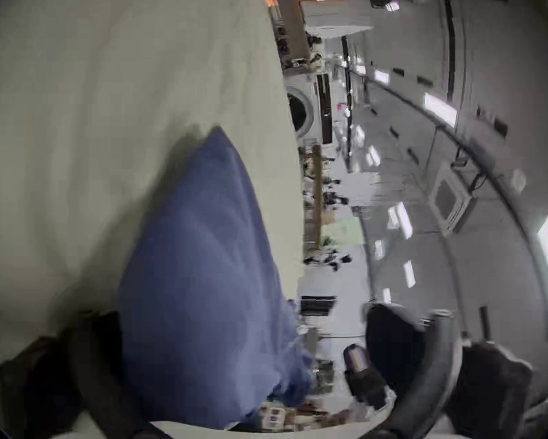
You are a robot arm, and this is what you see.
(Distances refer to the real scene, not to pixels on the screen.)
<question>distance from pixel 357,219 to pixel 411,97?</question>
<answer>5.77m</answer>
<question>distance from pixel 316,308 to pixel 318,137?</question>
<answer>6.56m</answer>
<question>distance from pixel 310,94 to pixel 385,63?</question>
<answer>9.47m</answer>
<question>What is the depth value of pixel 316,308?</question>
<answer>6.55m</answer>
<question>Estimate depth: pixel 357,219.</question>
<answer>5.84m</answer>
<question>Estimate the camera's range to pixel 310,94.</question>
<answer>1.16m</answer>
